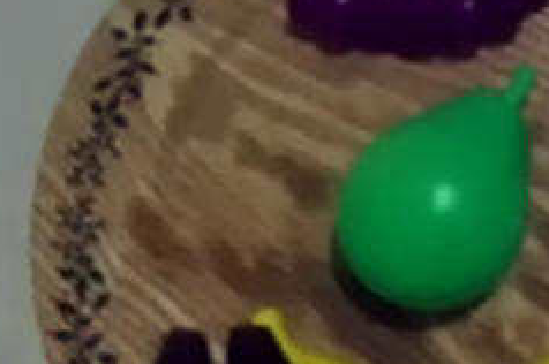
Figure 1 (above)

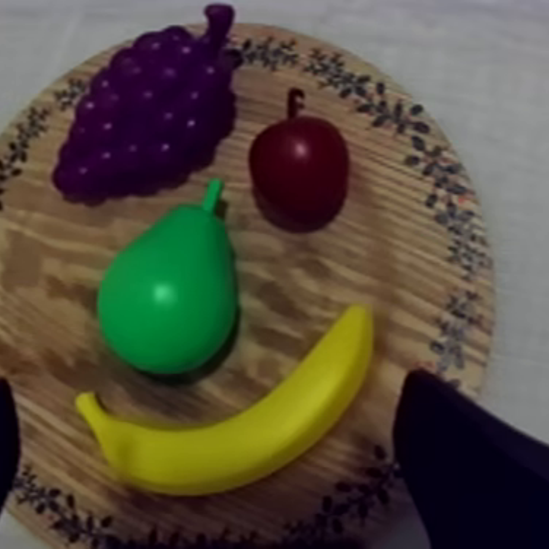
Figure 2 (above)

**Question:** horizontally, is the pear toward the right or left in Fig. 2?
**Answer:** Left

